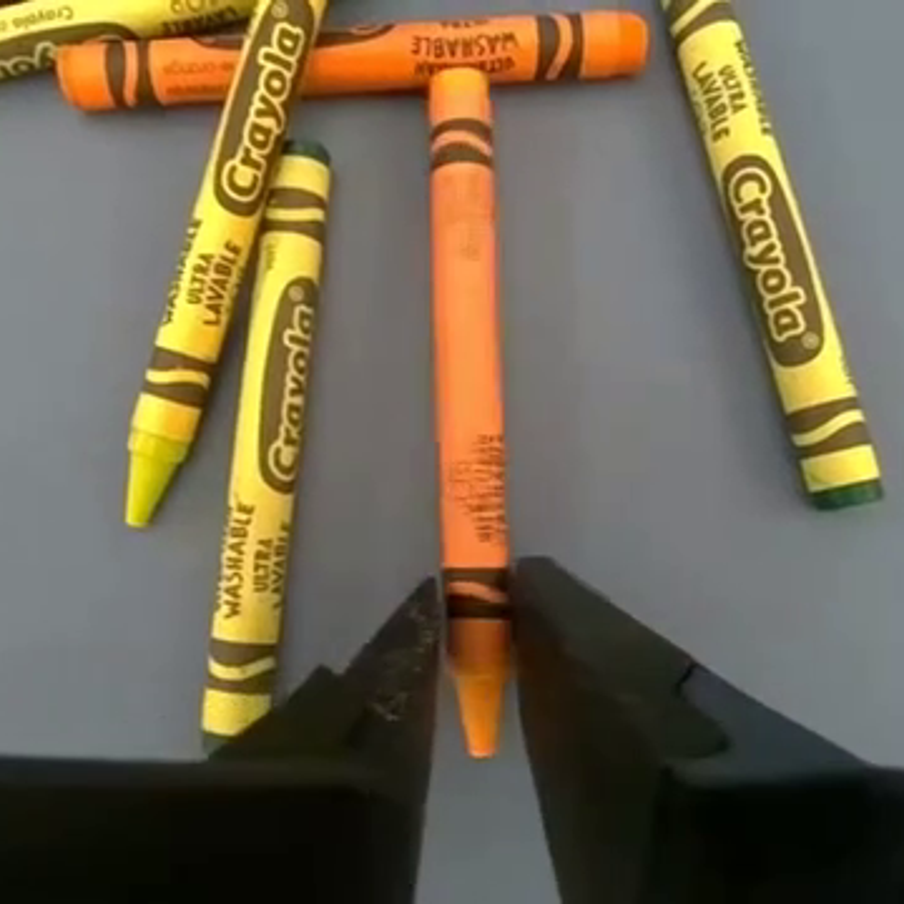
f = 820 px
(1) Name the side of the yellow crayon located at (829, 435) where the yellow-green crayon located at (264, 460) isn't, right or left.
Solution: right
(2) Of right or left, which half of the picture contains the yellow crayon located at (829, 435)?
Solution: right
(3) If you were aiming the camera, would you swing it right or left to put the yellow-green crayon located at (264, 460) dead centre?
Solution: left
